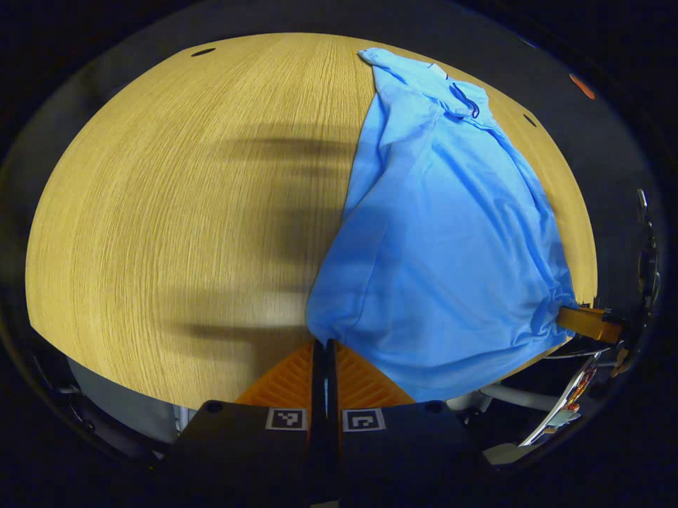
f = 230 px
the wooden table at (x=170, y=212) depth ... 0.146 meters
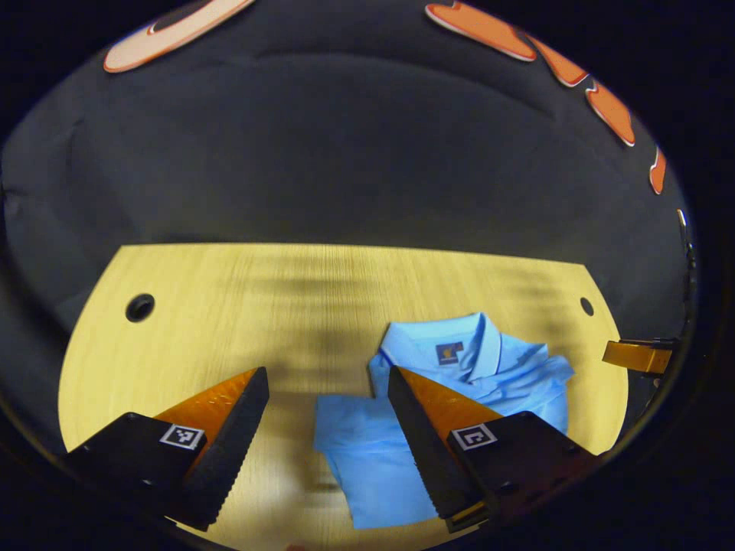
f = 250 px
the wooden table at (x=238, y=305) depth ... 0.294 meters
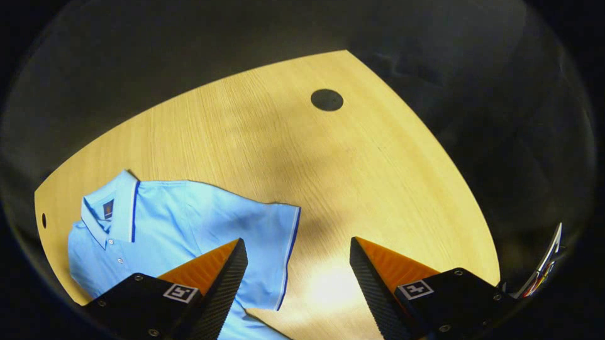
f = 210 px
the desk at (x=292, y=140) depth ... 0.259 meters
